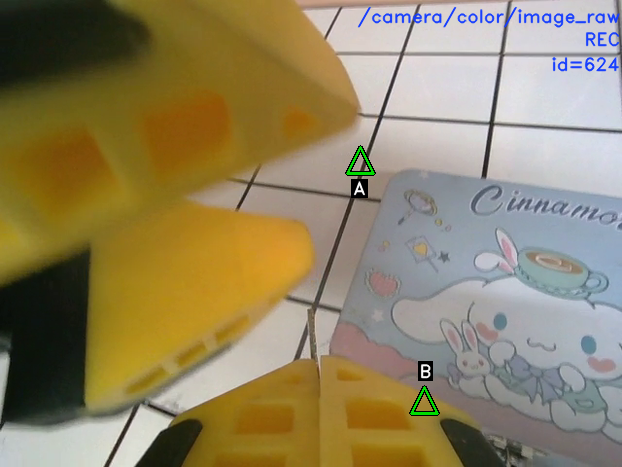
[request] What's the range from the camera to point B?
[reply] That's 69 millimetres.
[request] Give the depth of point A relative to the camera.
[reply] Close to 346 millimetres.
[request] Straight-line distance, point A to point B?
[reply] Roughly 295 millimetres.
